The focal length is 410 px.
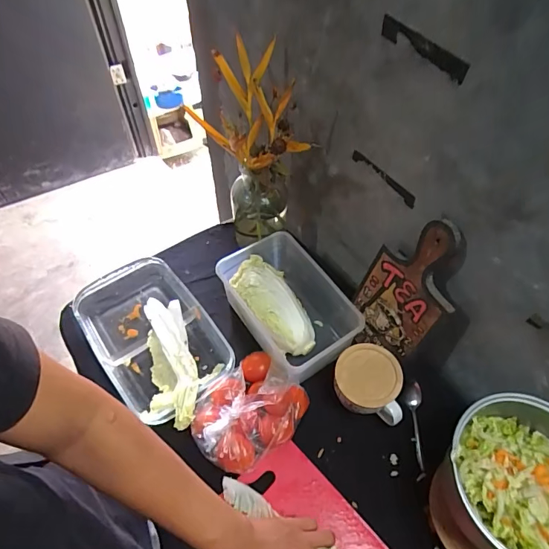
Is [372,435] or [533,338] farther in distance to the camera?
[372,435]

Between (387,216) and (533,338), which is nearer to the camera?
(533,338)

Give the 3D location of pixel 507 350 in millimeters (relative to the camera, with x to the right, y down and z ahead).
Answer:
(327, 107, 565)

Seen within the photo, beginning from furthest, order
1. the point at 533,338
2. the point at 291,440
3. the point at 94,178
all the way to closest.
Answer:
the point at 94,178 > the point at 291,440 > the point at 533,338

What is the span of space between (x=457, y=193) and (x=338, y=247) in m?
0.35

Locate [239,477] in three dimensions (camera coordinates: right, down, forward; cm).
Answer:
(-5.0, 29.2, 59.2)

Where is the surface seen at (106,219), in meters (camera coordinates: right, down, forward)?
(-0.750, -0.247, 1.888)

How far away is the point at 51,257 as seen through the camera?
1716mm

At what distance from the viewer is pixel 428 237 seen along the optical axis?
53.7 centimetres

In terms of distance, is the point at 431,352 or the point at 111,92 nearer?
the point at 431,352

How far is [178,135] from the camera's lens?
2671mm

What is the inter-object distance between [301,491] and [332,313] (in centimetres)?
28.9

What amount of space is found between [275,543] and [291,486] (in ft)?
0.38

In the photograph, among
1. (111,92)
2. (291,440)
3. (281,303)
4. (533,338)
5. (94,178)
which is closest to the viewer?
(533,338)

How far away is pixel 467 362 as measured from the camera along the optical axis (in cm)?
63.8

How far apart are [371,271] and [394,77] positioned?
0.28m

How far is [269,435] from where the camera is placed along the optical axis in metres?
0.60

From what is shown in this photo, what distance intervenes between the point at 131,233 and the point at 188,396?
151.4 cm

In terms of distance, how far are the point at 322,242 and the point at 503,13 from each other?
20.84 inches

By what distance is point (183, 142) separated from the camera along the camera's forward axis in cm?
259.2

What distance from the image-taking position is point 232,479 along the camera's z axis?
1.942 ft

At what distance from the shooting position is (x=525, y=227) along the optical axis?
0.45m

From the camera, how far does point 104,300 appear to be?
0.75 m
